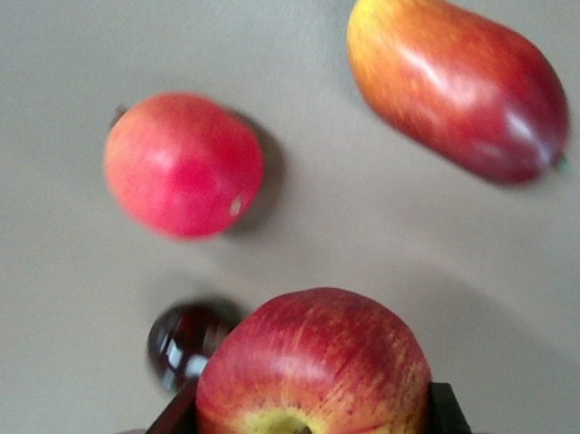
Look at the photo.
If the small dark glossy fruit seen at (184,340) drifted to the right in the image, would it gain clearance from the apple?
no
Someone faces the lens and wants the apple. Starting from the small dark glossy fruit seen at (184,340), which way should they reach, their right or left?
left
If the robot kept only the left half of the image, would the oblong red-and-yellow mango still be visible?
no
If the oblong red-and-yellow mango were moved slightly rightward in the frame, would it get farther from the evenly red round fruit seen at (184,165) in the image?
yes
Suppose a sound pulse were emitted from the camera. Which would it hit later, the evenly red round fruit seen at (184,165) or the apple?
the evenly red round fruit
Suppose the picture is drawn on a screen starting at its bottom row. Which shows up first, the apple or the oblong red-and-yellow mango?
the apple
